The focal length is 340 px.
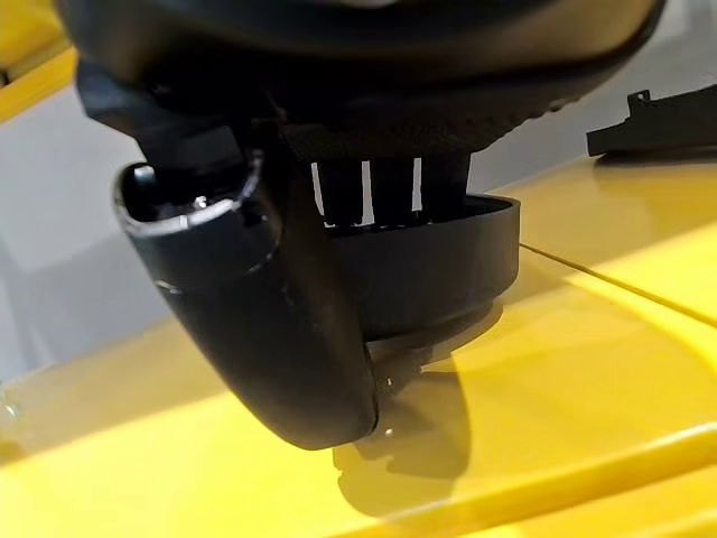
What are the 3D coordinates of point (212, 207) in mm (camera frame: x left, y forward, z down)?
(20, 47, -10)

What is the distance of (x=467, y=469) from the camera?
0.08 m

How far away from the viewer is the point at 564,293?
0.13 m

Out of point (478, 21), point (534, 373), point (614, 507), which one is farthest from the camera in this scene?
point (534, 373)

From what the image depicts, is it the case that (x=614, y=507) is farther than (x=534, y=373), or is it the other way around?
(x=534, y=373)

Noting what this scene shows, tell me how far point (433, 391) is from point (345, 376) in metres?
0.05

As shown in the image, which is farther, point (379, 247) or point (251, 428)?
point (251, 428)

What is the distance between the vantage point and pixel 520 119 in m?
0.06

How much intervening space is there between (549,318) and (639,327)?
0.03m

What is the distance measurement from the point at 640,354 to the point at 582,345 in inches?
0.55

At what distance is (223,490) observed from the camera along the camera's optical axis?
108 millimetres

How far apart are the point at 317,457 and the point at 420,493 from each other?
0.116ft

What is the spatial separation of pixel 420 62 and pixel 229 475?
128 mm

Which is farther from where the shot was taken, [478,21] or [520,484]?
[520,484]

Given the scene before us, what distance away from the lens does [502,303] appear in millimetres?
132

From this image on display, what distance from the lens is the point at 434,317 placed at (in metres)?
0.10

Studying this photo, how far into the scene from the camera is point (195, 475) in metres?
0.12

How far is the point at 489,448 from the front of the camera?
0.269ft

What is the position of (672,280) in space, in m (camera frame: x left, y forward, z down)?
(-0.103, 0.110, 0.001)

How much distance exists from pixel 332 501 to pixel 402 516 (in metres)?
0.02

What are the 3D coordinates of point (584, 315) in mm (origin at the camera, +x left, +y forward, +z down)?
(-75, 112, 12)

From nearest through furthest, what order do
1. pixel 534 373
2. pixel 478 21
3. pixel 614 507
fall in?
pixel 478 21
pixel 614 507
pixel 534 373

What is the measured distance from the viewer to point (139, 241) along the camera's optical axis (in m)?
0.05
